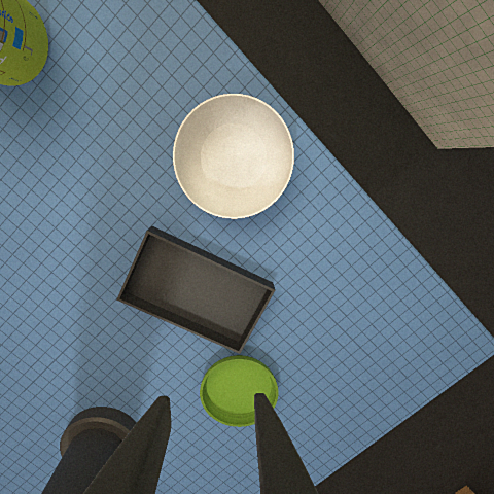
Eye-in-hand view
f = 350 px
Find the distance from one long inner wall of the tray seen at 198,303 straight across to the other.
approx. 3 inches
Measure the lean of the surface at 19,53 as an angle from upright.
approx. 0°
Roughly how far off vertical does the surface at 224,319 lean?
approx. 90°
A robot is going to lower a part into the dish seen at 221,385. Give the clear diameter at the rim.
approx. 3 inches
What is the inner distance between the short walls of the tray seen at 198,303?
approx. 5 inches
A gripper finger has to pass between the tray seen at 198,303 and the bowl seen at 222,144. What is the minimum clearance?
approx. 2 inches
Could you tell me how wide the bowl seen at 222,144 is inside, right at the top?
approx. 4 inches
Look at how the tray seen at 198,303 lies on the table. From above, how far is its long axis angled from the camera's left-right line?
approx. 27°
